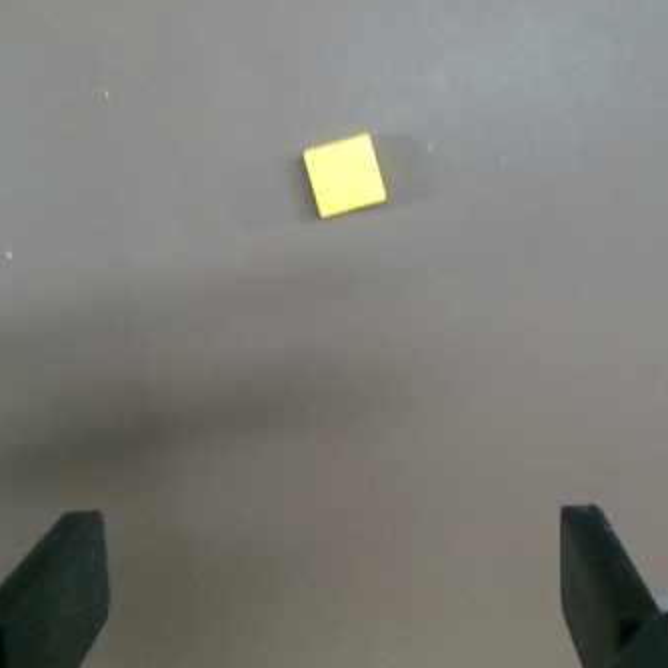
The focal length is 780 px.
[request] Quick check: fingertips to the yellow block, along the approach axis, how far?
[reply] 427 mm.
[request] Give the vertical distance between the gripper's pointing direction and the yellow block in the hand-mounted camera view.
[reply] Up: 54 mm.
